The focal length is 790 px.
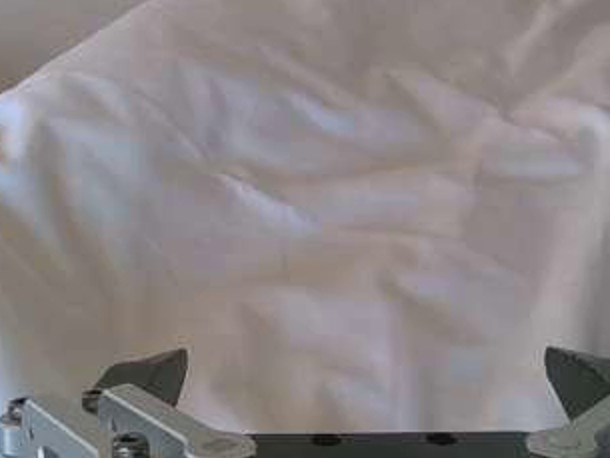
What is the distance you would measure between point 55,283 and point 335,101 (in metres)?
0.23

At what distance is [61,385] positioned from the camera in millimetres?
267

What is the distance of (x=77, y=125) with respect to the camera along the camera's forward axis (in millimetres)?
367

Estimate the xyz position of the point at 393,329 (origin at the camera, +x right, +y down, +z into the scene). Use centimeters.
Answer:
(3.8, 4.2, 33.8)

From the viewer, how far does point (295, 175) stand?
0.42 m

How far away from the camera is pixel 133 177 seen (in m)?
0.37

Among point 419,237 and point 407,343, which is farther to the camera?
point 419,237

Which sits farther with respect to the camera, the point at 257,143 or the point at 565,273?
the point at 257,143

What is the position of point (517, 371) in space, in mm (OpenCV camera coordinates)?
(89, 59, 332)

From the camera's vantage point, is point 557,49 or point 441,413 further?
point 557,49

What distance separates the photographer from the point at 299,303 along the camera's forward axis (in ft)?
1.14

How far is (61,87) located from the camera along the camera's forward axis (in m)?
0.39

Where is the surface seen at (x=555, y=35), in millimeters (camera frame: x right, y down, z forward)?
(227, -176, 701)

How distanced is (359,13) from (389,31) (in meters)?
0.03

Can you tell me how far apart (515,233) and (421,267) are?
0.206ft

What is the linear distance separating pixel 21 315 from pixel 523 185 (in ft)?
0.92

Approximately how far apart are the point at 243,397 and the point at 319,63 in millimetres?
275

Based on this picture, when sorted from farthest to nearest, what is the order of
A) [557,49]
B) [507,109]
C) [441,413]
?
[557,49], [507,109], [441,413]

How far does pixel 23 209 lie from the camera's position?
1.060 feet

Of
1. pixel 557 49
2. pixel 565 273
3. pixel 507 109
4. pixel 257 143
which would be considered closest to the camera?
pixel 565 273

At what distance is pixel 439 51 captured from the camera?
617mm

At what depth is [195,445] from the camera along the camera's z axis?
13.2 centimetres

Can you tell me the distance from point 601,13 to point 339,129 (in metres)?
0.44
